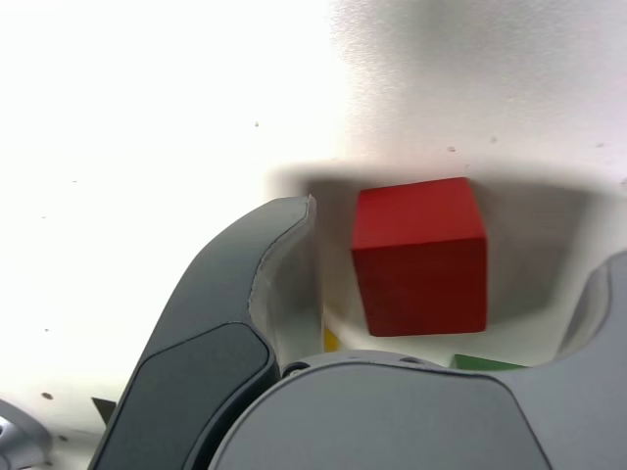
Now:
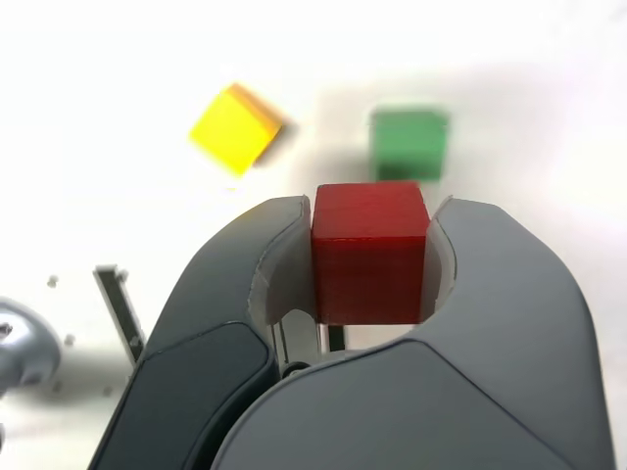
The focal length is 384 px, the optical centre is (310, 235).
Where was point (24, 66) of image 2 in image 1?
[18, 221]
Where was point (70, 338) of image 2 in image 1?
[64, 436]
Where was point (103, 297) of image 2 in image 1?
[101, 418]
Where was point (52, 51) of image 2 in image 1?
[52, 214]
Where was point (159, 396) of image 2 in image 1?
on the gripper
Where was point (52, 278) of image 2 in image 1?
[46, 394]
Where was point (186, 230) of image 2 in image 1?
hidden
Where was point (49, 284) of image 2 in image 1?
[44, 396]
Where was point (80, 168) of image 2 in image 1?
[82, 321]
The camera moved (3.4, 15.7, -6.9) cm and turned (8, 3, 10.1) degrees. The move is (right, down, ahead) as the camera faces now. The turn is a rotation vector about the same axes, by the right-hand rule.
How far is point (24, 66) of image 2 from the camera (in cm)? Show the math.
Match in image 1: (18, 221)
Lens distortion: small
Without the rotation = (18, 221) rotated by (-8, -3, -10.1) degrees = (-13, 332)
Disparity in y = 332 - 66 = 266 px
Pixels from centre = 332 - 235 = 97 px
Depth = (focal length * move down - pixels from centre * move ahead) / disparity = (384 * 15.7 - 97 * (-6.9)) / 266 = (6028.8 - (-669.3)) / 266 = 6698.1 / 266 = 25.2 cm
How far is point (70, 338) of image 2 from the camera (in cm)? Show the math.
Match in image 1: (64, 436)
Lens distortion: small
Without the rotation = (64, 436) rotated by (-8, -3, -10.1) degrees = (58, 569)
Disparity in y = 569 - 338 = 231 px
Pixels from centre = 569 - 235 = 334 px
Depth = (focal length * move down - pixels from centre * move ahead) / disparity = (384 * 15.7 - 334 * (-6.9)) / 231 = (6028.8 - (-2304.6)) / 231 = 8333.4 / 231 = 36.1 cm
